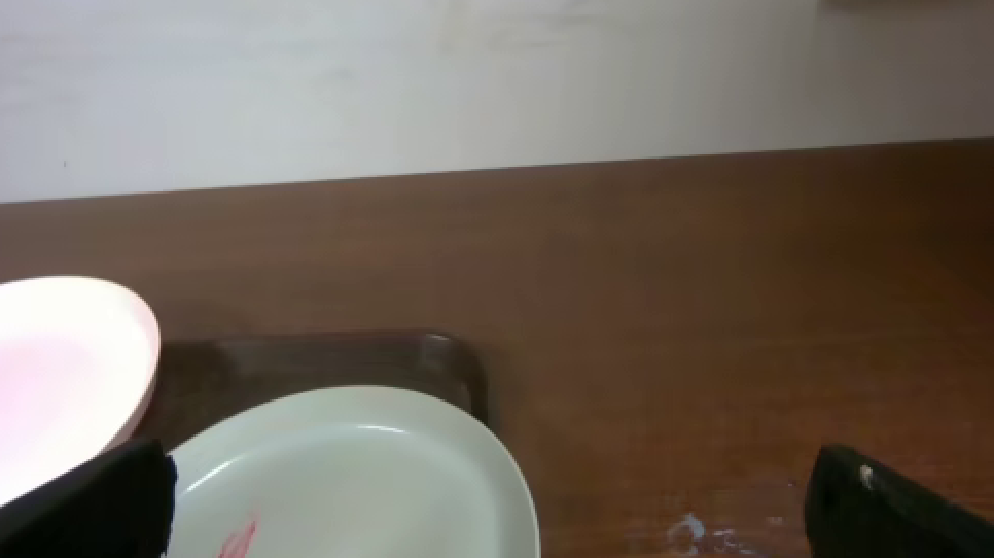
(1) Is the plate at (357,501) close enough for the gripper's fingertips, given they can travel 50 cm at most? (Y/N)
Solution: Y
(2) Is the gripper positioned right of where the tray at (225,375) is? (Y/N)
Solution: Y
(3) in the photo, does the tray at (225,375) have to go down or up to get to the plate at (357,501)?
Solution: down
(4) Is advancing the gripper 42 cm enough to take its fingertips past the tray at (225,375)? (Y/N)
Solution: Y
